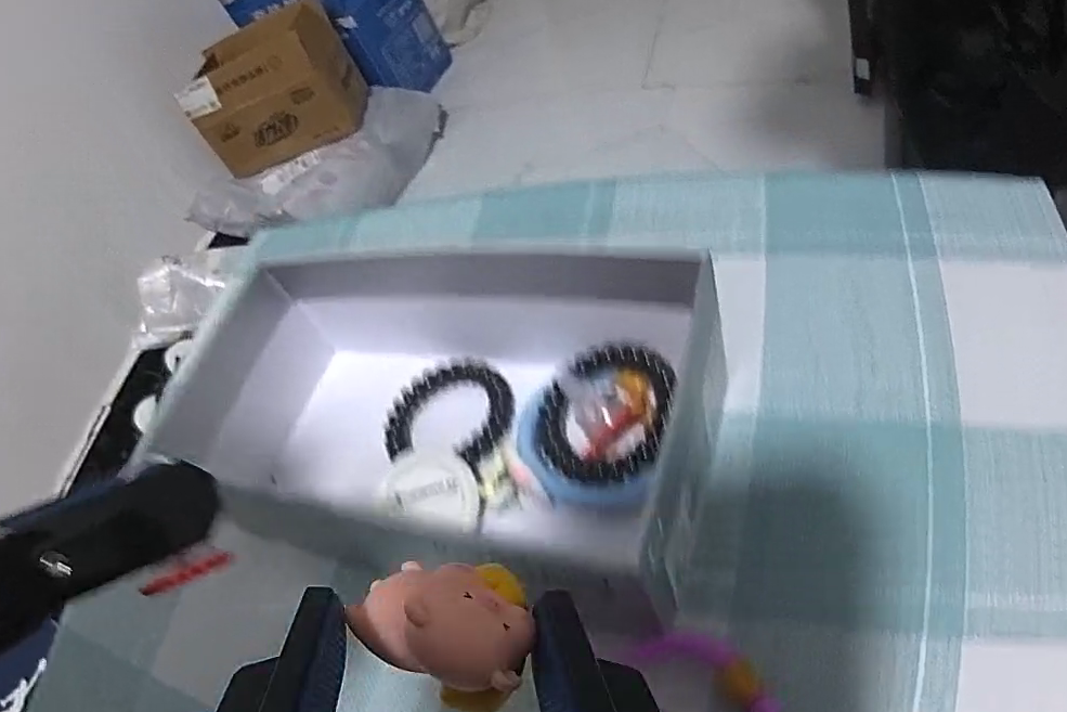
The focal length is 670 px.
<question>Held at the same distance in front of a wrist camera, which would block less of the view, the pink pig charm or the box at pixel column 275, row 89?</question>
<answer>The pink pig charm.</answer>
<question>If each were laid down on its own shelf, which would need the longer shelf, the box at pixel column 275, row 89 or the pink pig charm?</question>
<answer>The box.</answer>
